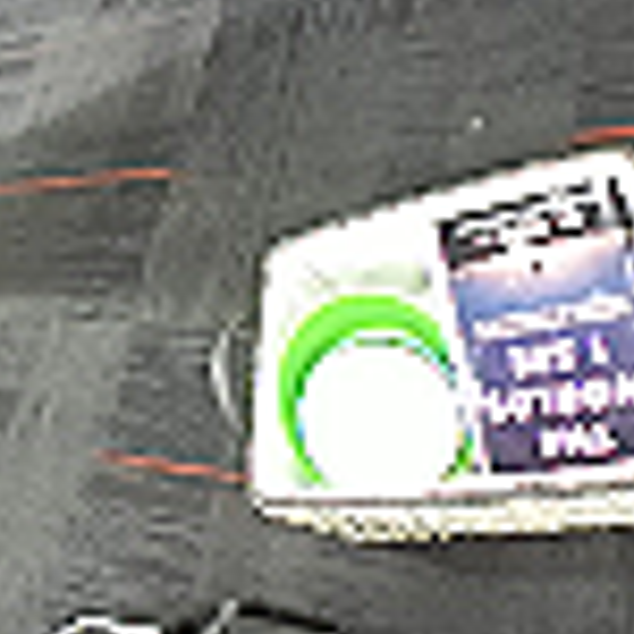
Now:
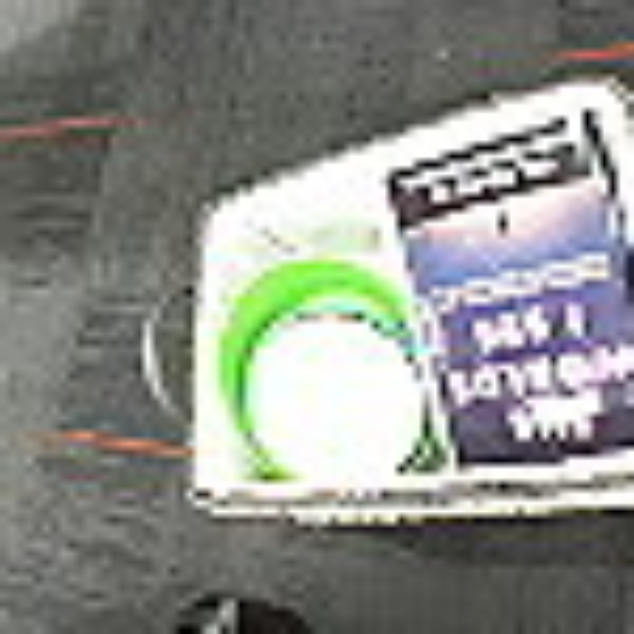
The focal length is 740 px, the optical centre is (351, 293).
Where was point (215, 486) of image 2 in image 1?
[271, 489]
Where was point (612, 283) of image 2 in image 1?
[631, 321]
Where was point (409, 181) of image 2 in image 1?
[455, 230]
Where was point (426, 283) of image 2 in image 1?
[469, 316]
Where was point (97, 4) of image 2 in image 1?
[156, 71]
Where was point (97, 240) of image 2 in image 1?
[148, 280]
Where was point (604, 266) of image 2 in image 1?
[624, 305]
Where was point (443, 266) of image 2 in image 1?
[485, 302]
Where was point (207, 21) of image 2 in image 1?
[261, 90]
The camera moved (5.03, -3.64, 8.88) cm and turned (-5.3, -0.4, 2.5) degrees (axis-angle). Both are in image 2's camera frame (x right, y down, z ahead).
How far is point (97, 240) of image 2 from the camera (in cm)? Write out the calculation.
In image 1: (148, 280)
Lens distortion: small
Without the rotation = (148, 280) rotated by (5.3, 0.4, -2.5) degrees = (151, 220)
Parallax in x = 151 - 97 = 54 px
Pixels from centre = 151 - 351 = -200 px
Depth = (focal length * move right - pixels from centre * move ahead) / parallax = (740 * 5.03 - (-200) * 8.88) / 54 = (3722.2 - (-1776)) / 54 = 5498.2 / 54 = 101.8 cm
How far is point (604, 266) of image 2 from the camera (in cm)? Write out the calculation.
In image 1: (624, 305)
Lens distortion: small
Without the rotation = (624, 305) rotated by (5.3, 0.4, -2.5) degrees = (630, 224)
Parallax in y = 224 - 266 = -42 px
Pixels from centre = 224 - 293 = -69 px
Depth = (focal length * move down - pixels from centre * move ahead) / parallax = (740 * (-3.64) - (-69) * 8.88) / (-42) = (-2693.6 - (-612.72)) / (-42) = -2080.88 / (-42) = 49.5 cm
